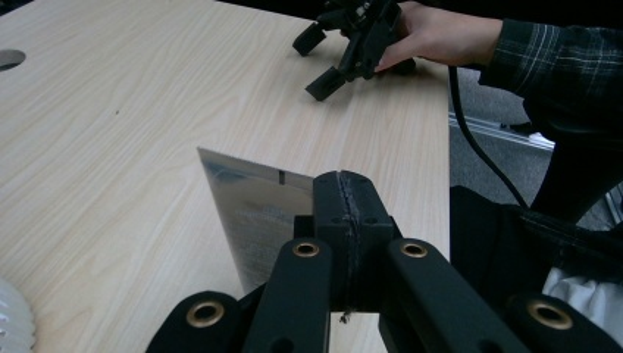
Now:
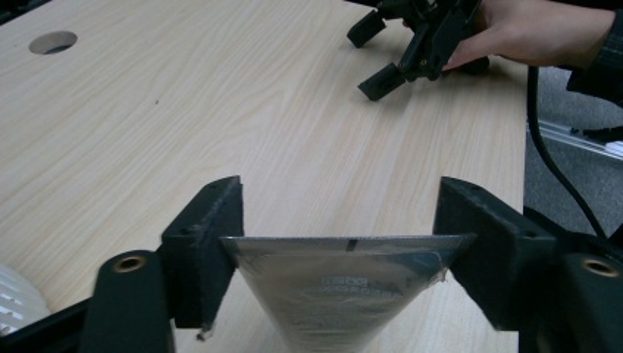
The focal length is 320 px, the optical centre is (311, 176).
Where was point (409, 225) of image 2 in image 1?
hidden
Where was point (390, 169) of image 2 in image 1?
[338, 157]
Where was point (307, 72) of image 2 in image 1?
[259, 79]
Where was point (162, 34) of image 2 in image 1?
[116, 50]
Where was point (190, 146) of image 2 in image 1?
[154, 149]
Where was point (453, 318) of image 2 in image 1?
hidden
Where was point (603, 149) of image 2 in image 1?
[527, 140]
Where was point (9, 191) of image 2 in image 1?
out of view
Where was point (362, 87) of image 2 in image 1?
[308, 89]
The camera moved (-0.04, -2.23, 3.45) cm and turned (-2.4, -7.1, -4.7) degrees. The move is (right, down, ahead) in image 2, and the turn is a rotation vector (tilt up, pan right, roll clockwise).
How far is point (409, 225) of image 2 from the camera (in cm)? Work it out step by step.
In image 1: hidden, so can't triangulate
Depth ≈ 24.2 cm
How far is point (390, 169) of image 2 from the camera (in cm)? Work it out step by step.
In image 1: (338, 157)
Lens distortion: small
Corrected for the turn = (338, 157) rotated by (2.4, 7.1, 4.7) degrees = (381, 147)
Parallax in y = 147 − 169 = -22 px
Pixels from centre = 147 − 176 = -29 px
Depth = (focal length × move down − pixels from centre × move ahead) ÷ parallax = (320 × (-2.23) − (-29) × 3.45) ÷ (-22) = (-713.6 − (-100.05)) ÷ (-22) = -613.55 ÷ (-22) = 27.9 cm
